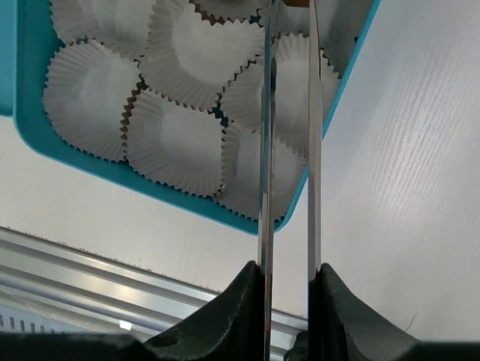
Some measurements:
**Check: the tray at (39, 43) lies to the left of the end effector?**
Yes

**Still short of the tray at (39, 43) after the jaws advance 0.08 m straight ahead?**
Yes

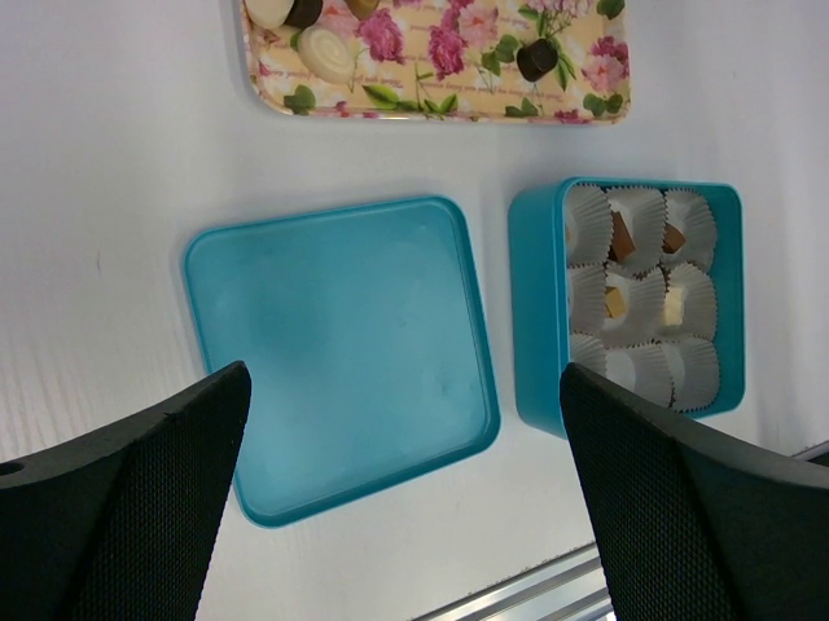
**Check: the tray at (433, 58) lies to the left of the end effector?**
No

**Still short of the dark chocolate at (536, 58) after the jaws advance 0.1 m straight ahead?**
Yes

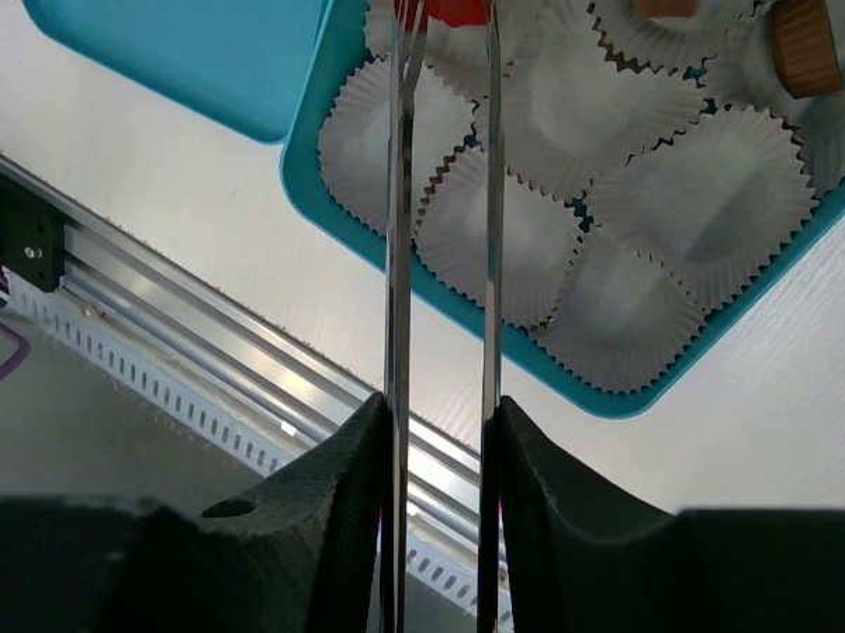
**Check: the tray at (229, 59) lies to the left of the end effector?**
Yes

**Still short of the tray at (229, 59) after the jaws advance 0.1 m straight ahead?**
Yes

